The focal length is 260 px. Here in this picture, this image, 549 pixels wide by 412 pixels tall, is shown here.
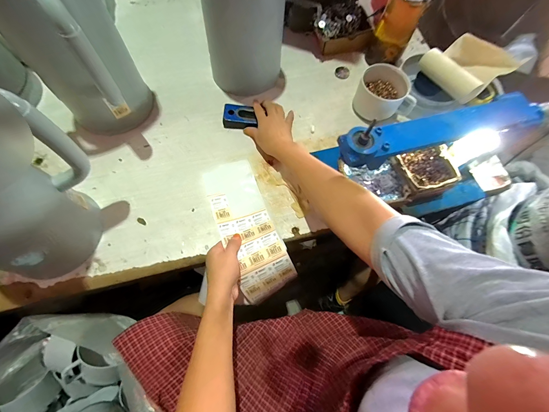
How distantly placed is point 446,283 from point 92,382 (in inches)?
25.18

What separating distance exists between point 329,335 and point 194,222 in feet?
1.16

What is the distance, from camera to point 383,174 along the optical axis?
1.796ft

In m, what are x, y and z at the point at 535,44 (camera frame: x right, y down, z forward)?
(1.107, -0.683, 1.115)

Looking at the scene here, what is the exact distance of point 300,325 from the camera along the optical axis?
521 mm

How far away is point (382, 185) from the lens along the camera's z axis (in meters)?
0.54

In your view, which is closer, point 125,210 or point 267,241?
point 267,241

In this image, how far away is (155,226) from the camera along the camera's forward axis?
0.52m

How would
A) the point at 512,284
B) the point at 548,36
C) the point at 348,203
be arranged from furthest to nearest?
the point at 548,36 > the point at 348,203 > the point at 512,284

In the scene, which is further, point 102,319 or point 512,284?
point 102,319

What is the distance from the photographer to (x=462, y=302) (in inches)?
9.16

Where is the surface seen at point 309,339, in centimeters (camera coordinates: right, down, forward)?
(7.0, 26.9, 51.9)

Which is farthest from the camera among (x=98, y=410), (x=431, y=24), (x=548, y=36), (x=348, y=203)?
(x=548, y=36)

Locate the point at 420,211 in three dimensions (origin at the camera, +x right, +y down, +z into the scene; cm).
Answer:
(30.7, 1.1, 54.9)

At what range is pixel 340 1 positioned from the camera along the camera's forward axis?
66.7 centimetres

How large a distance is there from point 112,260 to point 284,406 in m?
0.40

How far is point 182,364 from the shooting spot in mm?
397

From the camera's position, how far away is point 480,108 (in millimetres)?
446

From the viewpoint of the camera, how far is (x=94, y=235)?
501 mm

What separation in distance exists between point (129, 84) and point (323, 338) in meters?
0.65

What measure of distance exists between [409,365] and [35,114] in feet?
1.64

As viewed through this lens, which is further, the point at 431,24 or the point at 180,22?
the point at 431,24

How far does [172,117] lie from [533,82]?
1.17 meters
